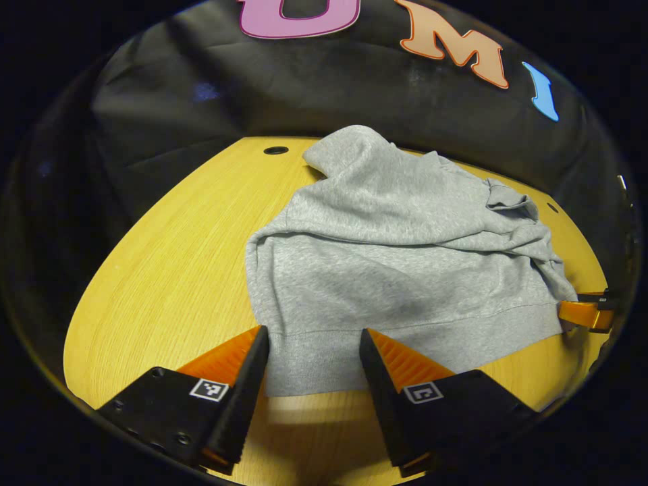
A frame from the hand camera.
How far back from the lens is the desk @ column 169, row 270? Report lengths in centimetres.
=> 17.9 centimetres
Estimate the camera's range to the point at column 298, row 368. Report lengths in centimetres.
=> 12.0 centimetres
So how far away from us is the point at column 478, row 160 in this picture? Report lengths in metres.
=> 0.463 metres
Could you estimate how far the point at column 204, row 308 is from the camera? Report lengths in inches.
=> 6.1 inches
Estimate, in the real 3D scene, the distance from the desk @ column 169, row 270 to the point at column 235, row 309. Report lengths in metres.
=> 0.094 metres
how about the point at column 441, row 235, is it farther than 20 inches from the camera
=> No
